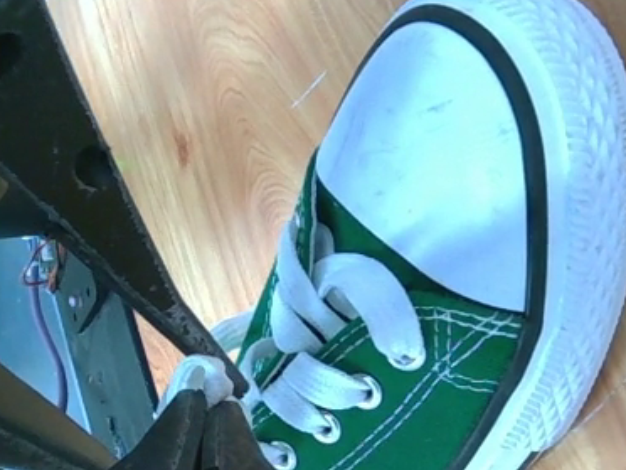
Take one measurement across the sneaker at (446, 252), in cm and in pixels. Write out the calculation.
True span ≈ 8.2 cm
Endpoints: (306, 176), (609, 341)
Span in pixels = √((609 − 306)² + (341 − 176)²) = 345 px
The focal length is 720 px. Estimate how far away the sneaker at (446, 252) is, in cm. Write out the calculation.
Depth = focal length × true span ÷ span in pixels = 720 × 8.2 ÷ 345 = 17.1 cm
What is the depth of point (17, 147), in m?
0.116
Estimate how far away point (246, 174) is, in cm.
30.0
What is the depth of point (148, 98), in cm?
37.1
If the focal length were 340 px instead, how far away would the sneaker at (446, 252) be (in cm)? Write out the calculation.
Depth = focal length × true span ÷ span in pixels = 340 × 8.2 ÷ 345 = 8.1 cm
